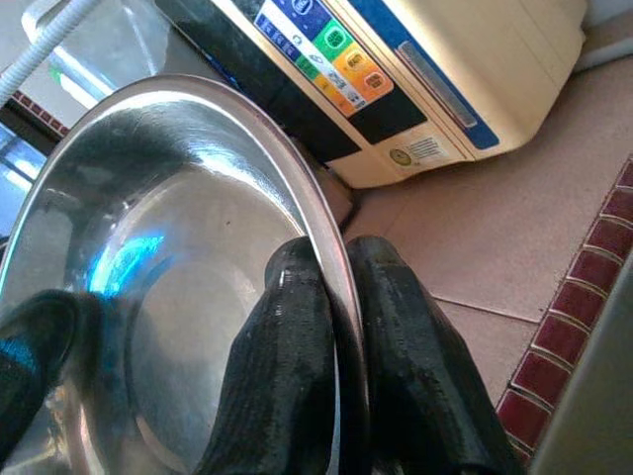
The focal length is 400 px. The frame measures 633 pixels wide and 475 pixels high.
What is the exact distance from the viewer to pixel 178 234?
0.15 metres

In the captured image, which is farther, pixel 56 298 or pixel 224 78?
pixel 224 78

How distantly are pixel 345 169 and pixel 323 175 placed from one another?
2.7 cm

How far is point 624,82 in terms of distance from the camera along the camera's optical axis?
0.25 metres

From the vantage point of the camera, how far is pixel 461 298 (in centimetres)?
23.6

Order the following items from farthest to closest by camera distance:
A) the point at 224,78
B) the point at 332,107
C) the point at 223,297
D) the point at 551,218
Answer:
the point at 224,78, the point at 332,107, the point at 551,218, the point at 223,297

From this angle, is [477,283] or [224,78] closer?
[477,283]

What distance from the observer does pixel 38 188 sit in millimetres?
152

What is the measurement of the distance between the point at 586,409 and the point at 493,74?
18.3 centimetres

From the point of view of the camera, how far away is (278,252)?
0.274 feet

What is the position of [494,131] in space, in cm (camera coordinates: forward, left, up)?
(24.7, -11.2, 6.3)

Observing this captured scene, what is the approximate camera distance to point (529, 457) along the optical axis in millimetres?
163

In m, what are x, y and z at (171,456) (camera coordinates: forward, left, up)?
(0.133, 0.049, -0.076)

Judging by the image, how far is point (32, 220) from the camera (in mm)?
156

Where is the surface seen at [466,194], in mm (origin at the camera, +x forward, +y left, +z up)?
(302, -115, 28)

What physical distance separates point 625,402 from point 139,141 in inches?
9.25

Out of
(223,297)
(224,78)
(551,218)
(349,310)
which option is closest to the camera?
(349,310)

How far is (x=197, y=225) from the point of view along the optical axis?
14.6 cm

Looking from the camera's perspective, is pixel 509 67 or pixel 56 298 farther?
pixel 509 67

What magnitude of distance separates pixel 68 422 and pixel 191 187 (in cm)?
10.4

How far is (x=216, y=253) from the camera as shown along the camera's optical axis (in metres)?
0.14

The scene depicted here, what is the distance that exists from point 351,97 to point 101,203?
199 millimetres

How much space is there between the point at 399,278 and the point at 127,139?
4.51 inches
